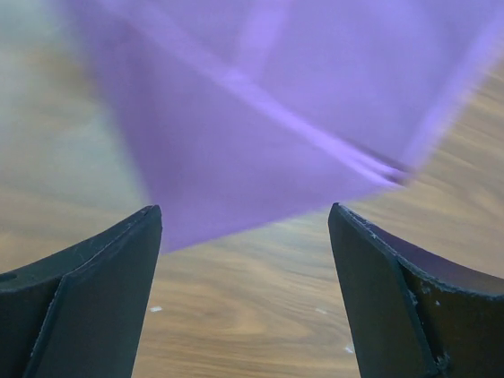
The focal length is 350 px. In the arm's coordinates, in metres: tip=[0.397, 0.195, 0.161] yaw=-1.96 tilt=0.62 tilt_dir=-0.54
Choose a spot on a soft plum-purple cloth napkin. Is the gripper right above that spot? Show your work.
Soft plum-purple cloth napkin: at (279, 84)
Spot straight below the gripper: (227, 145)
Gap right in the image ≈ 0.041 m
Gap up in the image ≈ 0.049 m
Image right, in the arm's axes = (cos(yaw), sin(yaw)) = (cos(-1.96), sin(-1.96)) = (-0.379, -0.925)
Image up, in the arm's axes = (-sin(yaw), cos(yaw)) = (0.925, -0.379)
Move = gap right × image right + gap up × image up = 0.041 × (-0.379, -0.925) + 0.049 × (0.925, -0.379) = (0.030, -0.056) m
Target = tip + move = (0.397, 0.195) + (0.030, -0.056) = (0.427, 0.139) m
Distance to move = √(0.030² + (-0.056)²) = 0.064 m
Lined up (within 0.02 m)? 0.064 ≥ 0.02, so no
